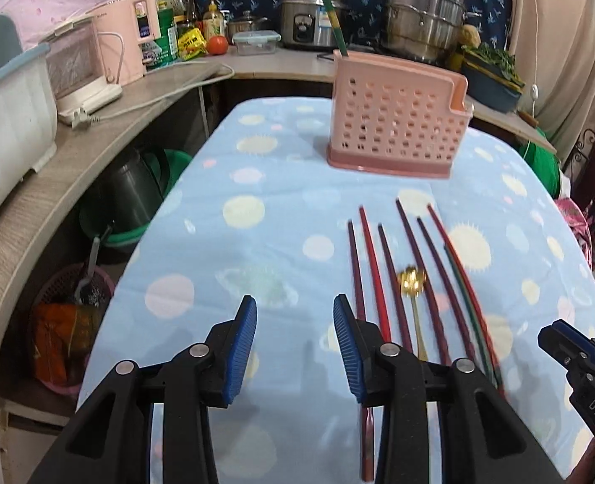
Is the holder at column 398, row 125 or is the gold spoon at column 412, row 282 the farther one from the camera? holder
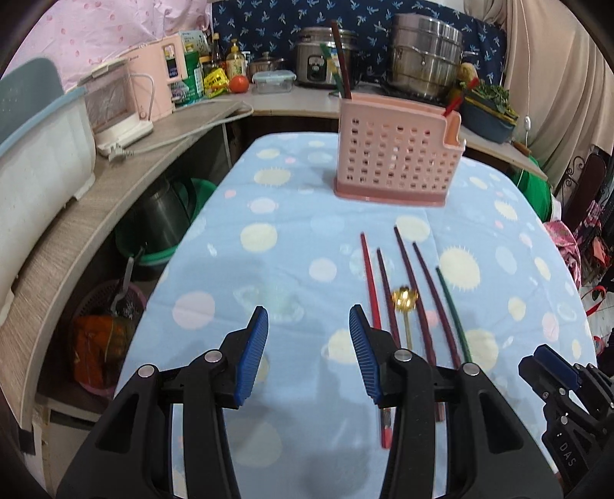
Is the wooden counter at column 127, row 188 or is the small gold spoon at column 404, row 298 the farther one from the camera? wooden counter
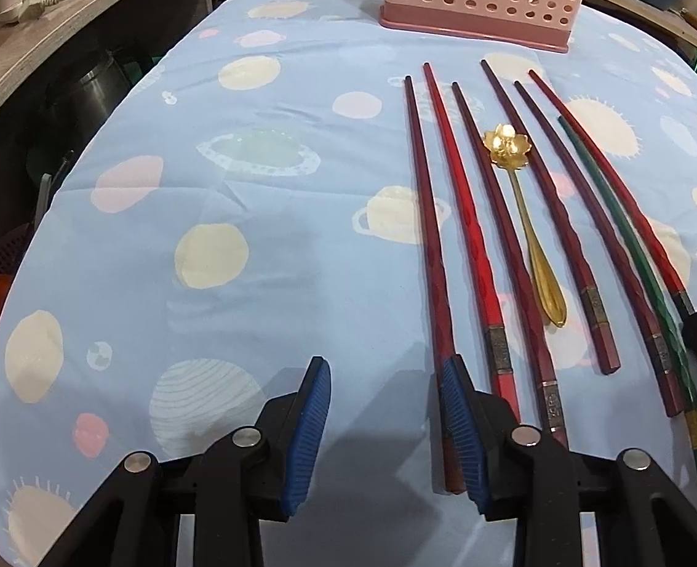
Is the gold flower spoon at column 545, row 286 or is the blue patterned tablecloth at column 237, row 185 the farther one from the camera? blue patterned tablecloth
